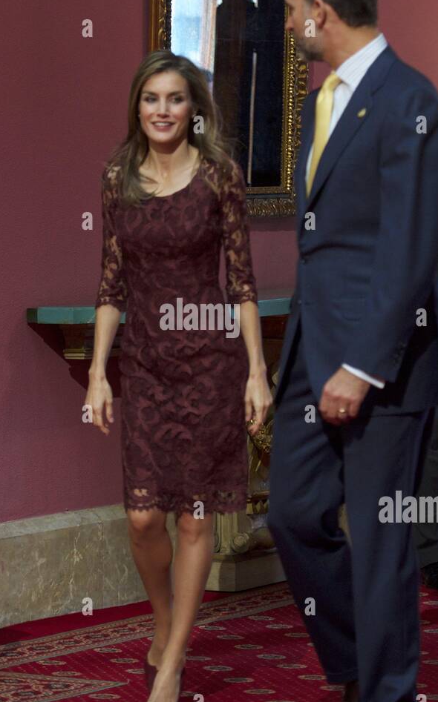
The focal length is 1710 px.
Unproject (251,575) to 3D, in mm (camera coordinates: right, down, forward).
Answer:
(121, 841, 6380)

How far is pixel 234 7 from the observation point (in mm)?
6757

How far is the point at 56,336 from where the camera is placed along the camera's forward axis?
19.6ft

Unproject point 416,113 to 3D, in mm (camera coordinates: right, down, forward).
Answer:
(419, -505, 3619)

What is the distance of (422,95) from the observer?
144 inches

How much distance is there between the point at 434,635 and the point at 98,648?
109 centimetres

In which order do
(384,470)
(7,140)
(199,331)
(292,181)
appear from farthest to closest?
(292,181) → (7,140) → (199,331) → (384,470)

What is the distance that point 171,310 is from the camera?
4.47 meters

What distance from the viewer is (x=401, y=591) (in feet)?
12.3

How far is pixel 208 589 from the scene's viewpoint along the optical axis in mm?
6378

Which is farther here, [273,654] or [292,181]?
[292,181]

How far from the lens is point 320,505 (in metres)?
3.93

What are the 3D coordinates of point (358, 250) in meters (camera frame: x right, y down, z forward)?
(0.31, -0.22, 3.76)

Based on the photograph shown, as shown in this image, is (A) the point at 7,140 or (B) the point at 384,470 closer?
(B) the point at 384,470

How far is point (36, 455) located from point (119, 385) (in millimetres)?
605

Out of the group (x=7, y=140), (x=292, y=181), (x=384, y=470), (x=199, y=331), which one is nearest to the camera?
(x=384, y=470)

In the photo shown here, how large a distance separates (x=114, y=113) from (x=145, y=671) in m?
2.25

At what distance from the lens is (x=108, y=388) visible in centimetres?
445

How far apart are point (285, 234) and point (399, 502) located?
3503mm

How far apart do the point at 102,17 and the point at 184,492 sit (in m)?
2.21

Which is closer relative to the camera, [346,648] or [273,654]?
[346,648]

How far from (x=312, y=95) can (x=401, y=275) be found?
0.60 metres

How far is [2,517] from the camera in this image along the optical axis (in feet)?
19.2
